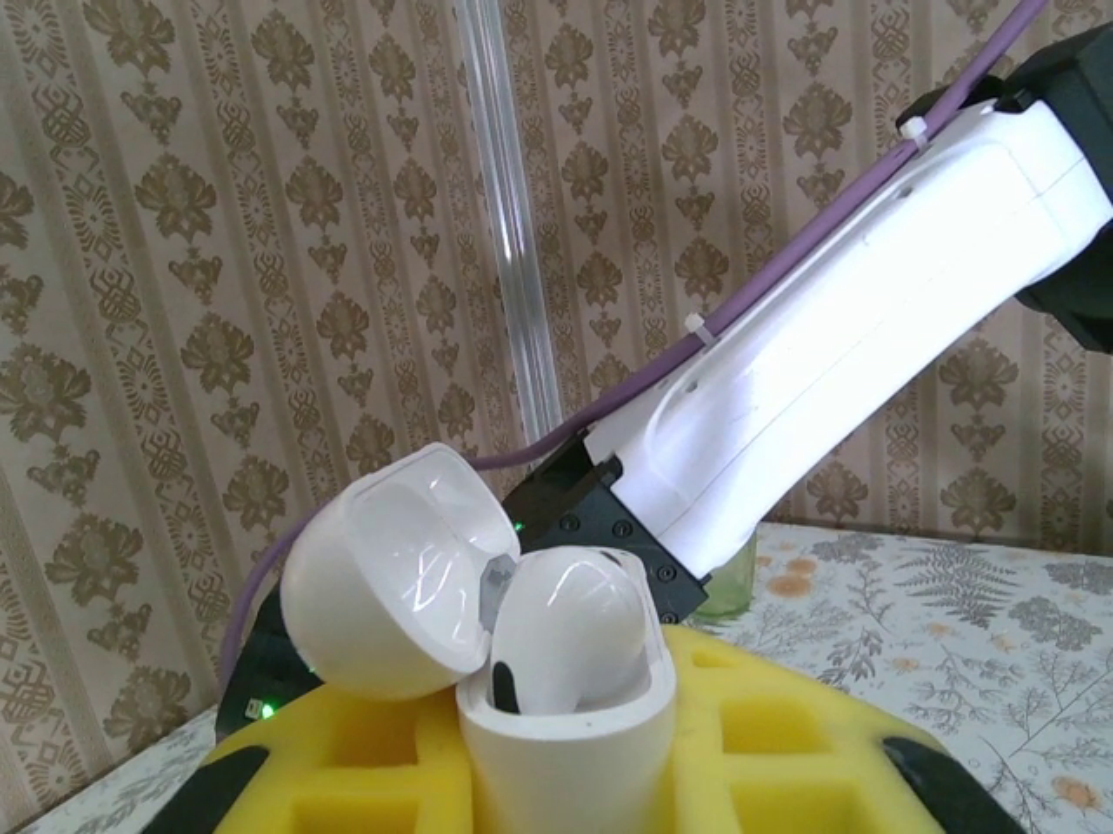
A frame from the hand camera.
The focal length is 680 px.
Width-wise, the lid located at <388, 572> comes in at 2.0 cm.
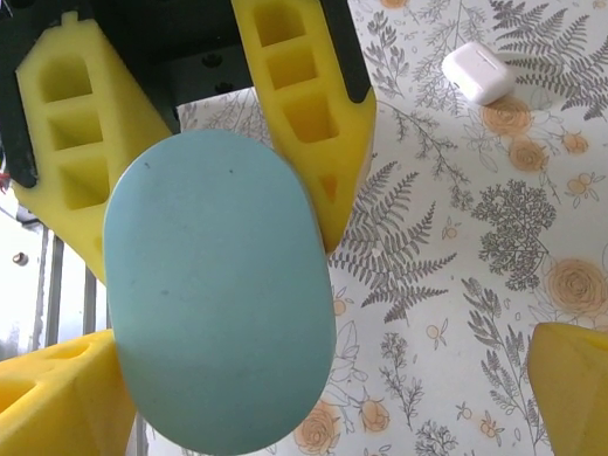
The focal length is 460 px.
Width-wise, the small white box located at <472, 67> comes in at 5.7 cm.
